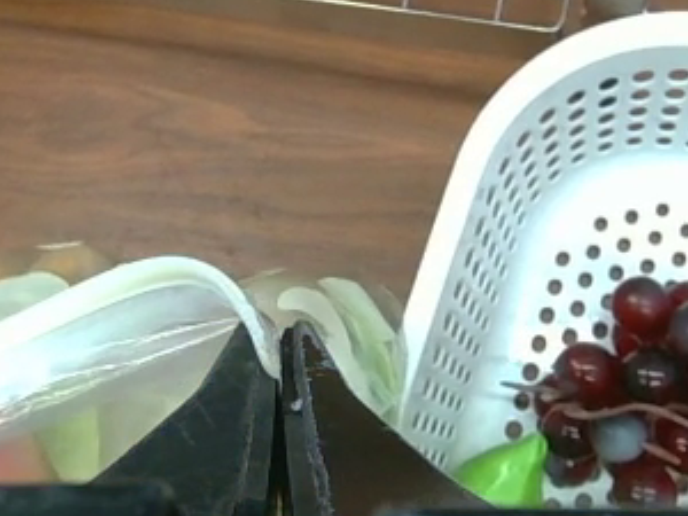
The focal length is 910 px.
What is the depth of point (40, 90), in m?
0.455
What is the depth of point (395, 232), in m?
0.391
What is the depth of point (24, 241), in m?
0.437
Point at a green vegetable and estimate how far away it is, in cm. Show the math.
Pixel: (507, 478)
Opposite edges: (459, 470), (542, 470)
Size in pixels = 542 - 459 = 83 px
Physical size ≈ 2.8 cm
Depth = focal length × physical size / size in pixels = 910 × 2.8 / 83 = 30.7 cm
